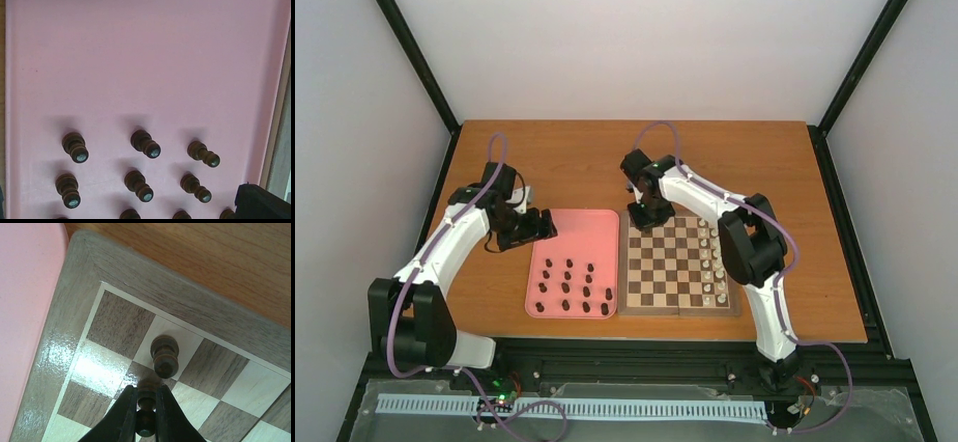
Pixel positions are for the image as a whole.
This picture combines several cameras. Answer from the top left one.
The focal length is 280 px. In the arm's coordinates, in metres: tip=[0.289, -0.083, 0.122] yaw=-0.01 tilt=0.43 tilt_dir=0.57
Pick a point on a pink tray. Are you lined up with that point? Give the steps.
Pink tray: at (141, 36)
Spot straight below the gripper: (64, 121)
Offset right in the image ≈ 0.058 m
Offset up in the image ≈ 0.059 m
Image right, in the arm's axes = (cos(yaw), sin(yaw)) = (cos(-0.01), sin(-0.01)) = (1.000, -0.010)
Image up, in the arm's axes = (-sin(yaw), cos(yaw)) = (0.010, 1.000)
Move = offset right × image right + offset up × image up = 0.058 × (1.000, -0.010) + 0.059 × (0.010, 1.000) = (0.059, 0.058) m
Target = tip + move = (0.289, -0.083) + (0.059, 0.058) = (0.348, -0.025) m
Distance to move = √(0.059² + 0.058²) = 0.083 m
Lined up (within 0.02 m)? 0.083 ≥ 0.02, so no
